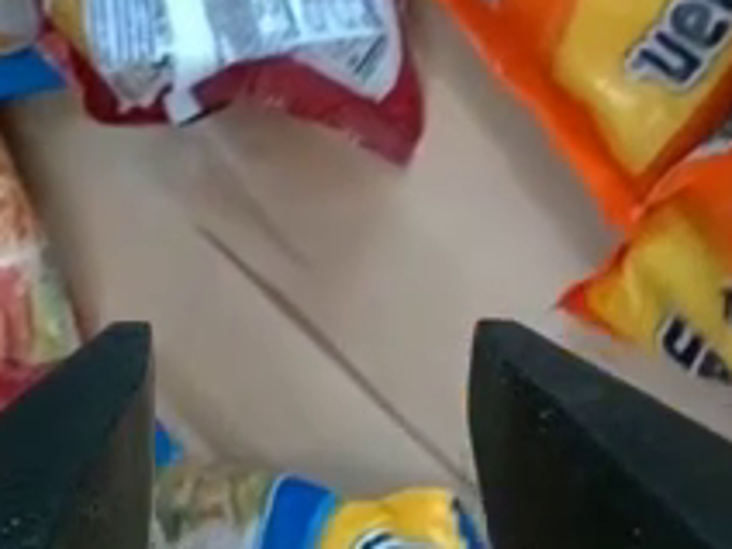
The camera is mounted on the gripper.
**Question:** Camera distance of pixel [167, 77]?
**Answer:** Around 0.260 m

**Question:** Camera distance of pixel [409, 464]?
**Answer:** Around 0.288 m

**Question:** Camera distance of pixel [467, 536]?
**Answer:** Around 0.251 m

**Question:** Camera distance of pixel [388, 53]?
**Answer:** Around 0.284 m

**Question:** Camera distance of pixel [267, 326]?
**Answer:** Around 0.309 m

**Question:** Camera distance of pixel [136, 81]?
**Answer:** Around 0.261 m

